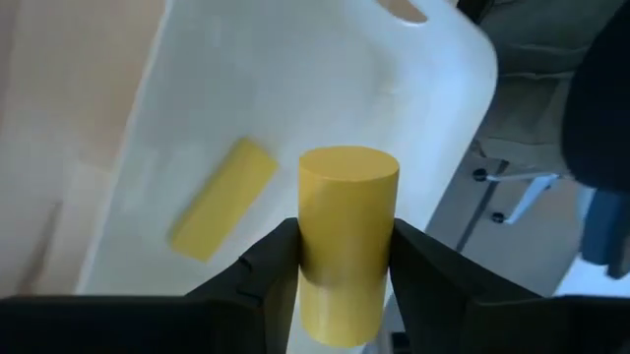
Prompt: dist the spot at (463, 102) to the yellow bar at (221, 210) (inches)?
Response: 5.9 inches

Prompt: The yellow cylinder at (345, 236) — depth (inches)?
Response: 3.5 inches

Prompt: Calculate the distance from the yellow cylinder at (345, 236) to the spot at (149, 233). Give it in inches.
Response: 5.8 inches

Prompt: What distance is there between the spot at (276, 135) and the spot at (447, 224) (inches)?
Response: 54.5 inches

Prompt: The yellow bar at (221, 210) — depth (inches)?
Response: 7.9 inches

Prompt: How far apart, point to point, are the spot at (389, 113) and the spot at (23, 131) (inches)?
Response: 7.7 inches

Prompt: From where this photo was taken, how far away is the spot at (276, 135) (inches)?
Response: 7.8 inches

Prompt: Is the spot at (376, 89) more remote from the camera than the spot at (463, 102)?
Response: yes

